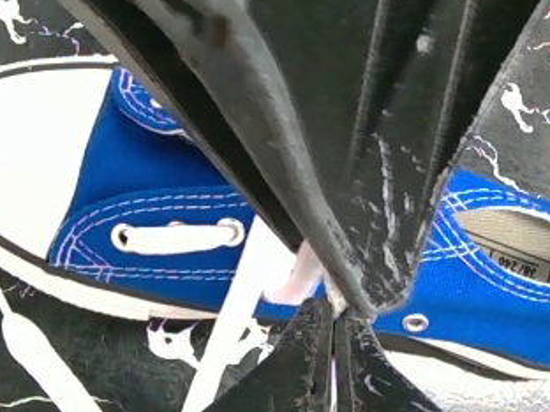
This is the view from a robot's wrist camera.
The distance from the camera to the spot at 337,159 is 10.9 cm.
The spot at 13,264 and the spot at 510,367 are 17.4 cm apart.
Of the two, the spot at 13,264 and the spot at 263,155, the one nearest the camera is the spot at 263,155.
The photo places the spot at 510,367 at a depth of 23.7 cm.
The range from the camera to the spot at 59,115 is 23.3 cm.
Relative to the camera, the spot at 378,171 sits at a depth of 11.5 cm.
The distance from the camera to the spot at 339,55 is 10.1 cm.
The estimated distance from the spot at 59,115 to the spot at 337,159 is 14.9 cm.
